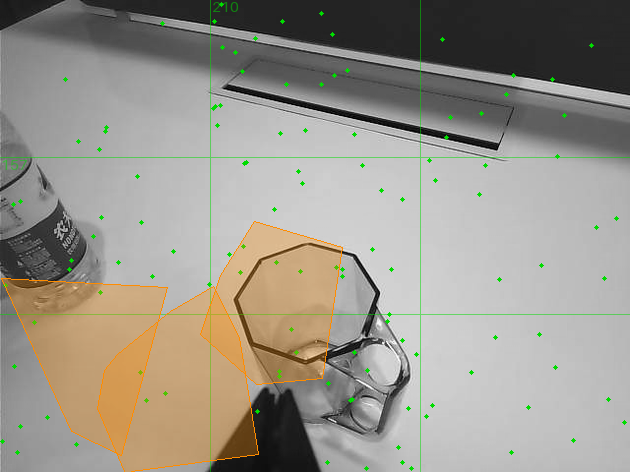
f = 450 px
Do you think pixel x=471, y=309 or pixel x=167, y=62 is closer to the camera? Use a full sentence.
Comparing pixel x=471, y=309 and pixel x=167, y=62, the smaller distance from the camera belongs to pixel x=471, y=309.
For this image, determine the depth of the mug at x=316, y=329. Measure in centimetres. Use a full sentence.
Looking through the camera, the mug at x=316, y=329 is about 33.1 cm away.
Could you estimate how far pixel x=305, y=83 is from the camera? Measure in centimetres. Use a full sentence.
The camera is separated from pixel x=305, y=83 by 62.2 cm.
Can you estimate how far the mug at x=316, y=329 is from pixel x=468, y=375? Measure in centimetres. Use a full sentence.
A straight line from pixel x=468, y=375 to the mug at x=316, y=329 would be 11.3 cm long.
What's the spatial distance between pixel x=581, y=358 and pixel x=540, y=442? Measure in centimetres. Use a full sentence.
The actual distance between pixel x=581, y=358 and pixel x=540, y=442 is close to 7.5 cm.
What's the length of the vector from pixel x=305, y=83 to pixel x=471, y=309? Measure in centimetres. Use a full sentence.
The segment joining pixel x=305, y=83 and pixel x=471, y=309 has a length of 40.2 cm.
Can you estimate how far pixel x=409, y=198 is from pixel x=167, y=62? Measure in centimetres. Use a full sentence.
A string stretched from pixel x=167, y=62 to pixel x=409, y=198 would measure 45.7 cm.
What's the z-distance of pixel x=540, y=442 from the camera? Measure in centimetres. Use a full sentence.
Judging by eye, pixel x=540, y=442 is 28.8 cm from the camera.
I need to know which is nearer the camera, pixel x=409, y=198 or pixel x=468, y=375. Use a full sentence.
Checking pixel x=409, y=198 against pixel x=468, y=375, the one with less depth is pixel x=468, y=375.
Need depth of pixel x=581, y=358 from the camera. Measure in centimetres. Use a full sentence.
The camera sees pixel x=581, y=358 at a depth of 32.6 cm.
